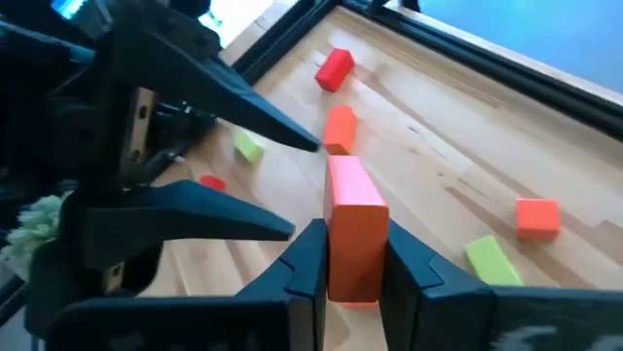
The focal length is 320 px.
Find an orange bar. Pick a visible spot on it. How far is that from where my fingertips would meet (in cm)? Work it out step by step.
Where the fingertips would meet: pixel (349, 230), depth ≈ 10.9 cm
Orange bar: pixel (352, 229), depth ≈ 8.5 cm
Forward = object depth - fingertip depth = 8.5 - 10.9 = -2.4 cm
Right of the fingertips ≈ -0.1 cm
Down from the fingertips ≈ -0.4 cm
Total distance = sqrt(forward^2 + right^2 + down^2) = sqrt((-2.4)^2 + (-0.1)^2 + (-0.4)^2) = 2.4 cm
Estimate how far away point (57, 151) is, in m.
0.134
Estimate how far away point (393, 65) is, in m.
0.467
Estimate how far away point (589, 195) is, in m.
0.294
